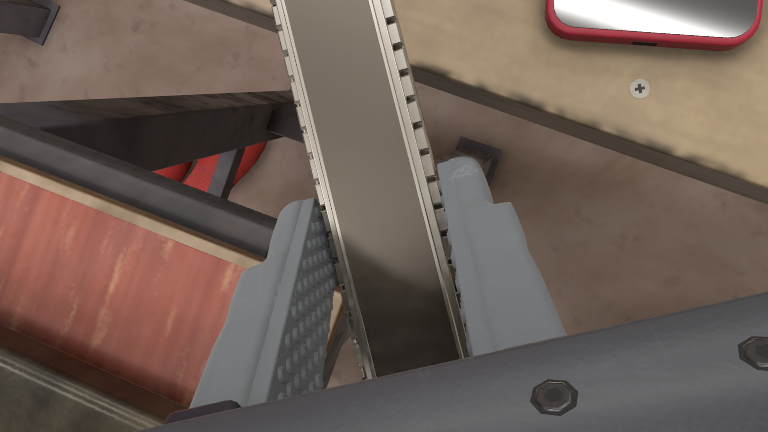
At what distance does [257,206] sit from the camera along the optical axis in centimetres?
103.5

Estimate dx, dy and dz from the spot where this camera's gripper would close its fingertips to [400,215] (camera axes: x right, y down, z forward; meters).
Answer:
(0.004, 0.001, -0.014)

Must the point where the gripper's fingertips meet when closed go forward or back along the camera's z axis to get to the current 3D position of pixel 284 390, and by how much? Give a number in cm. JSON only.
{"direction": "back", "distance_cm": 5.7}

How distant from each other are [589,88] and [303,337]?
0.165 m

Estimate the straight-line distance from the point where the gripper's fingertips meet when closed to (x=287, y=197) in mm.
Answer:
888

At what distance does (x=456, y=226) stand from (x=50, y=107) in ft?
1.421

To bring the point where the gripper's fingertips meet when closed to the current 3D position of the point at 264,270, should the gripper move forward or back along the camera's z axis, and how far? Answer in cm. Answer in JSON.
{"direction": "back", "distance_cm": 3.1}

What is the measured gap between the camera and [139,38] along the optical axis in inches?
42.65

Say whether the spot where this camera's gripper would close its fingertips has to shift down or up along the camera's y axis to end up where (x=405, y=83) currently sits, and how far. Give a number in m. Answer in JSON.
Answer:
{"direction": "up", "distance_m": 0.033}

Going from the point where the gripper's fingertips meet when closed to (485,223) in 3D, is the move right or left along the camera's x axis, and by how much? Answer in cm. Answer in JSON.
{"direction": "right", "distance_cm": 2.0}

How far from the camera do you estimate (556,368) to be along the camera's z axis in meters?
0.062

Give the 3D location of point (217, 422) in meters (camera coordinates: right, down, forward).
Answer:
(-0.020, 0.025, 0.071)

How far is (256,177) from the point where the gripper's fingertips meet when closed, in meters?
0.914

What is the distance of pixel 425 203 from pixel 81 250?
0.223 meters

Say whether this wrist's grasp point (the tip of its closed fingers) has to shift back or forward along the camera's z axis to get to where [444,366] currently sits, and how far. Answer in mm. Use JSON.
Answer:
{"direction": "back", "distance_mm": 89}

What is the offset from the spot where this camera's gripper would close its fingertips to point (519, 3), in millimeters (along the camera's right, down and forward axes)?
(54, -85, 76)

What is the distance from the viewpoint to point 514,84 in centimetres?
23.1

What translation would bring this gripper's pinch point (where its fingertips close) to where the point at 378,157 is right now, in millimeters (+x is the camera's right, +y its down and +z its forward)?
(-2, -13, -12)

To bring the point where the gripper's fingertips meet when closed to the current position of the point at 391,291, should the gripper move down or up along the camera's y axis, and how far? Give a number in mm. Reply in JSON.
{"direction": "down", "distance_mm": 20}

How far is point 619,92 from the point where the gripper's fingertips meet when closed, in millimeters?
124
